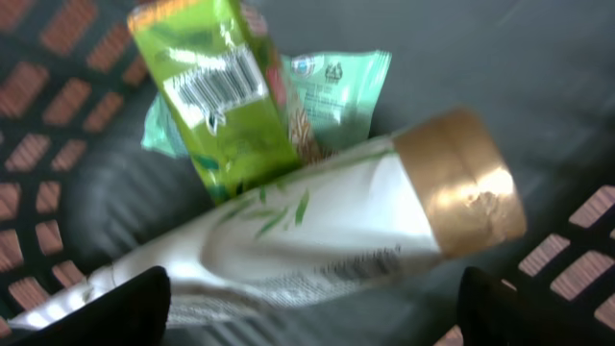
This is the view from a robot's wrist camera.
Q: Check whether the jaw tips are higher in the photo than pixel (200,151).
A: no
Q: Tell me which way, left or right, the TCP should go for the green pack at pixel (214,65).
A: left
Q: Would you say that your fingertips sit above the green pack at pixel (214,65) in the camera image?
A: no
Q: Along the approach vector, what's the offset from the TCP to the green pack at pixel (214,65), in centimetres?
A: 5.2 centimetres
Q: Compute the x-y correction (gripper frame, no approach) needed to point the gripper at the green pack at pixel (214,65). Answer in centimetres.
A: 3.4 centimetres left and 5.7 centimetres up
